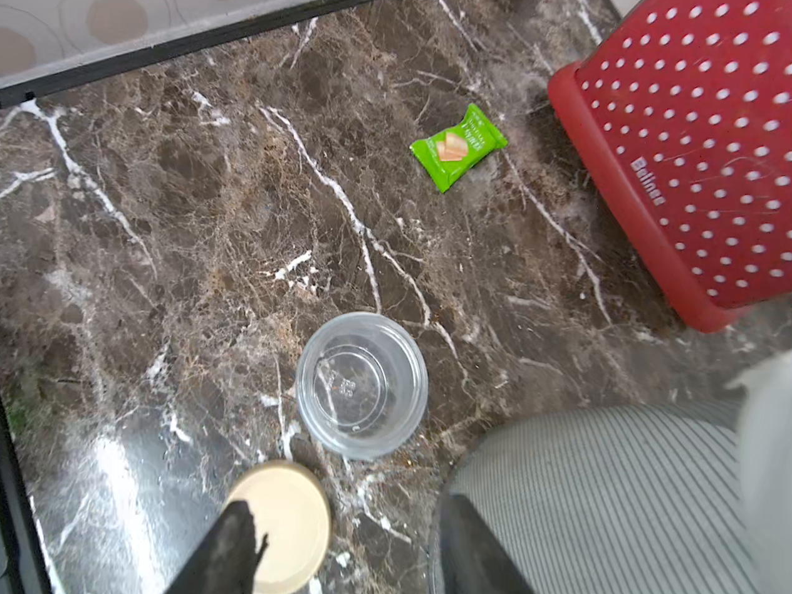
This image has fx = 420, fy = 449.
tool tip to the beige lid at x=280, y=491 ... 24 cm.
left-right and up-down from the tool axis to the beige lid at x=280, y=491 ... 5 cm left, 18 cm down.
